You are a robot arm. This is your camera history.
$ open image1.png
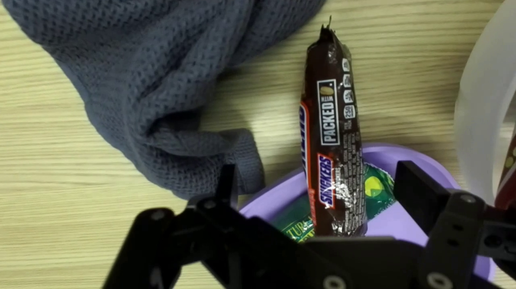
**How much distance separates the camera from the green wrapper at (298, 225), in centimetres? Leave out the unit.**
21.6

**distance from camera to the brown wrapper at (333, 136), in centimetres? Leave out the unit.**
18.3

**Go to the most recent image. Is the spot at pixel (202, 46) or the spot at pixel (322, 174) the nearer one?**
spot at pixel (202, 46)

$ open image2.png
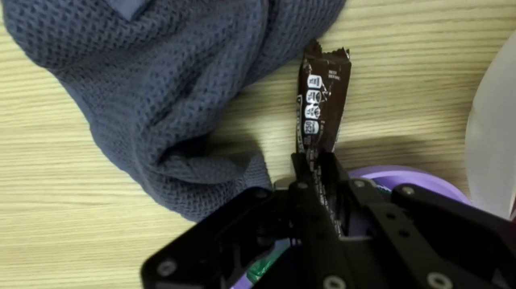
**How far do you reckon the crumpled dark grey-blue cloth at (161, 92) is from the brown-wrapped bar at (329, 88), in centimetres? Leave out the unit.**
8.8

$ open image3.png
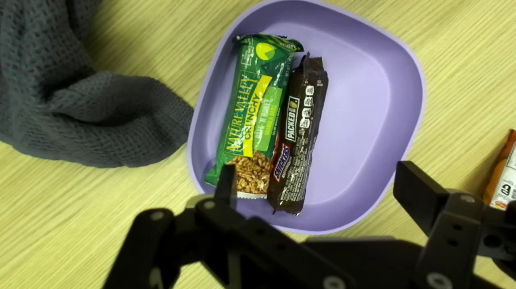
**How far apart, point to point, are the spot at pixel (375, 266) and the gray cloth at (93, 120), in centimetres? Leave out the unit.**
19.6

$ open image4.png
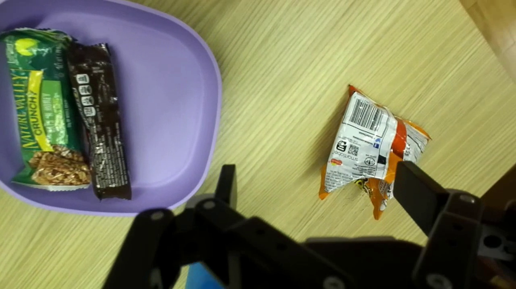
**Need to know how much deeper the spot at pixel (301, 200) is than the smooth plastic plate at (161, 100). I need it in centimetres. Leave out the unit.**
7.1

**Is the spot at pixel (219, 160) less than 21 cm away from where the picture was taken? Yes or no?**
no

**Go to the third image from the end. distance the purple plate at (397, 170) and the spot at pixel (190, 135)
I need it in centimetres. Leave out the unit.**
12.6

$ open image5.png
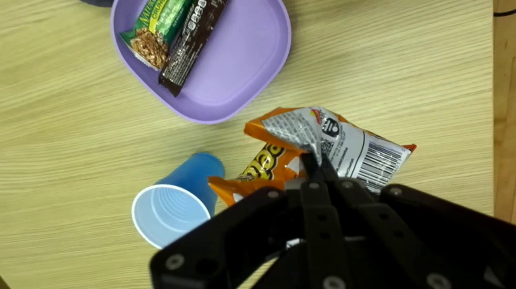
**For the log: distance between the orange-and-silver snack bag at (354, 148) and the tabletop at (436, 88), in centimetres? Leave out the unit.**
23.0

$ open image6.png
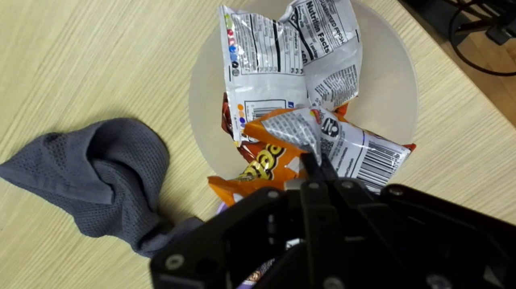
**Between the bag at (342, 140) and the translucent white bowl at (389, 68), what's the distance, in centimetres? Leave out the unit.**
18.2

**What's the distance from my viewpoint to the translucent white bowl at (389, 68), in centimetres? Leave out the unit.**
31.9

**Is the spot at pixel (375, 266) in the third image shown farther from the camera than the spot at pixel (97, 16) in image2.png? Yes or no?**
no

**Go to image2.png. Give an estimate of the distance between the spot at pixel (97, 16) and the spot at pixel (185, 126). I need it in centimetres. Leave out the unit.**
8.1

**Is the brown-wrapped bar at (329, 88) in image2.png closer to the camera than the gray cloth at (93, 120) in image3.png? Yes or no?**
yes

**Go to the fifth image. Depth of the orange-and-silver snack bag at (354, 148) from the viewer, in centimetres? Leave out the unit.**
17.9

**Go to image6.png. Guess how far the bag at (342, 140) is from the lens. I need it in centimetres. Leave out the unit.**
18.1

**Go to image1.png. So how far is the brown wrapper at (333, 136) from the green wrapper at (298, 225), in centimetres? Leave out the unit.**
7.5

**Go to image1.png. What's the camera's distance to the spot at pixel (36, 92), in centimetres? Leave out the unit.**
22.6

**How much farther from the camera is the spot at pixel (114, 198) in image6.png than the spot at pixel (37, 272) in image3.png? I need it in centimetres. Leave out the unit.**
14.3

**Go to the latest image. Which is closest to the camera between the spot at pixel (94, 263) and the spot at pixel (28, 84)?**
spot at pixel (28, 84)

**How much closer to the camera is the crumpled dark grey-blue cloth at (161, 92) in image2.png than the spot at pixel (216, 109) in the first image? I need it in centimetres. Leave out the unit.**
7.9

